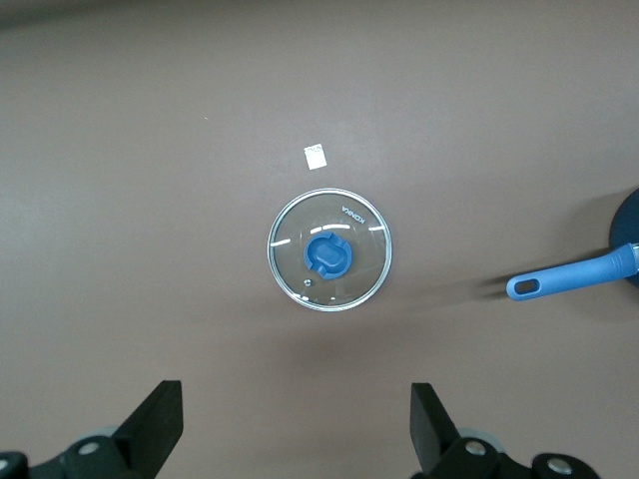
Does the width of the blue knob exceed 100 millimeters? No
distance camera the blue knob
Use a full sentence. The distance between the camera and the blue knob comes out to 492 millimeters.
